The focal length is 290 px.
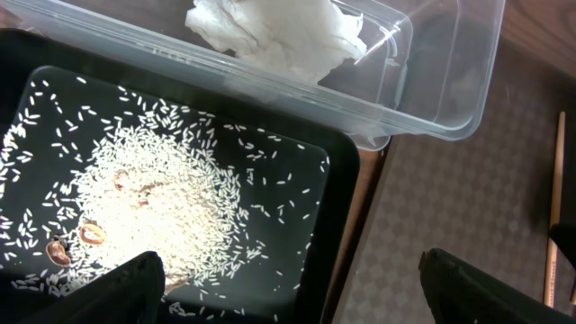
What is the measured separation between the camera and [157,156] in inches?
9.30

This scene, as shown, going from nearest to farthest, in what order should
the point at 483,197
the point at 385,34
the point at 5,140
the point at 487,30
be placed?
1. the point at 487,30
2. the point at 5,140
3. the point at 385,34
4. the point at 483,197

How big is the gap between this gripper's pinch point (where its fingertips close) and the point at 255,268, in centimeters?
16.9

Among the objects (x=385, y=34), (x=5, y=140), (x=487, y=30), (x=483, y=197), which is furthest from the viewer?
(x=483, y=197)

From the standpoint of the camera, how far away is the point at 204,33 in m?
0.22

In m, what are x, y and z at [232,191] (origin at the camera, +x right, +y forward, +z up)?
(-0.049, 0.249, -0.024)

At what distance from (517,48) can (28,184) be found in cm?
48.6

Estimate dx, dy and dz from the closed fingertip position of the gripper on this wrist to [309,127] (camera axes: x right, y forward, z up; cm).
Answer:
(1.7, 14.7, 6.3)

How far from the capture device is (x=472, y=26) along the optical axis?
205 millimetres

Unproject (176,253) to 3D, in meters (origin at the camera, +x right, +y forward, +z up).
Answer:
(-0.093, 0.238, -0.074)

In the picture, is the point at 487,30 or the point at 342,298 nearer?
the point at 487,30

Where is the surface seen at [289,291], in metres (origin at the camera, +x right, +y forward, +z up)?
(-0.001, 0.258, -0.113)

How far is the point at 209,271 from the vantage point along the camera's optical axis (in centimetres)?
24.3

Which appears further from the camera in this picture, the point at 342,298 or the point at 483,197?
the point at 483,197

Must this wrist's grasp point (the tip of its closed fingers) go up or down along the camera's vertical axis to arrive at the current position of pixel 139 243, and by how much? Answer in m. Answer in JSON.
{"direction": "down", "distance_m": 0.031}

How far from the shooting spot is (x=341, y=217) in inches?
9.64

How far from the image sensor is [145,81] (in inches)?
8.83

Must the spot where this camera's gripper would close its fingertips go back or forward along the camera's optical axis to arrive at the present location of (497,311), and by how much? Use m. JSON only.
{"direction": "back", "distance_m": 0.037}

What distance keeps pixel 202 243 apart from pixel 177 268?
0.03m

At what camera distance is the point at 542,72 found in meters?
0.33

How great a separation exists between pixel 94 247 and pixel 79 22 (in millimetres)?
165

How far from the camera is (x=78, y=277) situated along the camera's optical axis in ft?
0.73

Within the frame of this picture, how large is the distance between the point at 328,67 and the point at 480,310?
219mm

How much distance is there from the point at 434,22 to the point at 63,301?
0.29 m

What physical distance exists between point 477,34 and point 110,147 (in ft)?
0.93

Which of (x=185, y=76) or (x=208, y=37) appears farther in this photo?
(x=208, y=37)

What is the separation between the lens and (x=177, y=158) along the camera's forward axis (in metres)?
0.24
